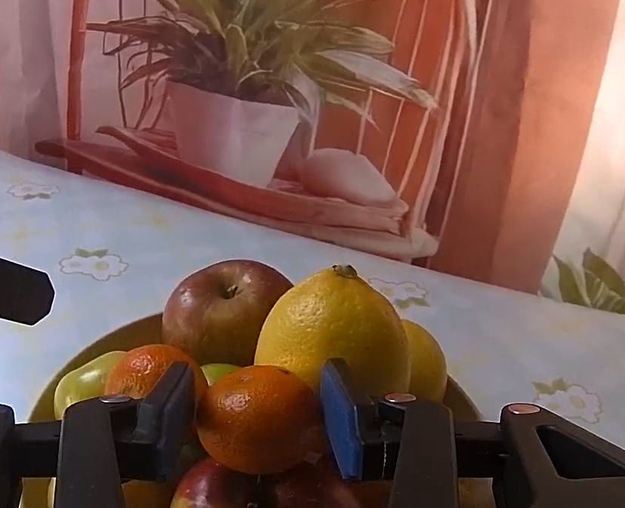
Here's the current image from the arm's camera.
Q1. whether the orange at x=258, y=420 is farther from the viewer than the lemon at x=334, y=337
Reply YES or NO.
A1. NO

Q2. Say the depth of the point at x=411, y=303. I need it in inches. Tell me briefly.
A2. Roughly 14.3 in.

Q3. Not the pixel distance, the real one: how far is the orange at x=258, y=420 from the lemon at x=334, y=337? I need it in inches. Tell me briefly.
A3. 1.5 in

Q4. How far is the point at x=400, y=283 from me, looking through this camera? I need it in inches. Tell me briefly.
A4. 15.2 in from the camera.

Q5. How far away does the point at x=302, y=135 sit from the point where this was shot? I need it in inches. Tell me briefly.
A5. Around 19.7 in.

